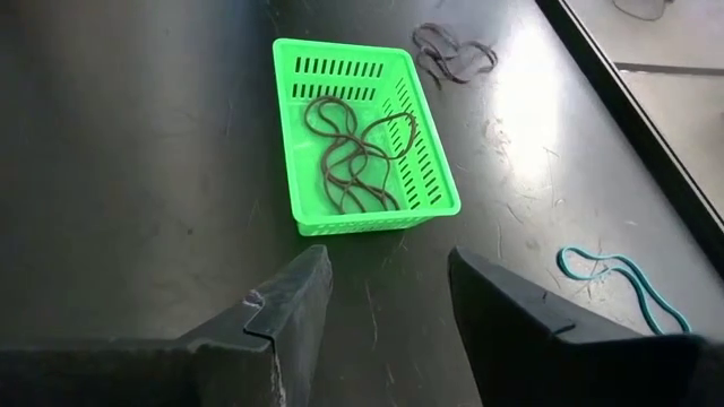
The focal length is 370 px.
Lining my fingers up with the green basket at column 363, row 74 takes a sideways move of 10 millimetres left.
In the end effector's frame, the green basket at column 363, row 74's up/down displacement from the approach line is 50 millimetres up.
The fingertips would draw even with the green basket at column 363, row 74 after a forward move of 239 millimetres.
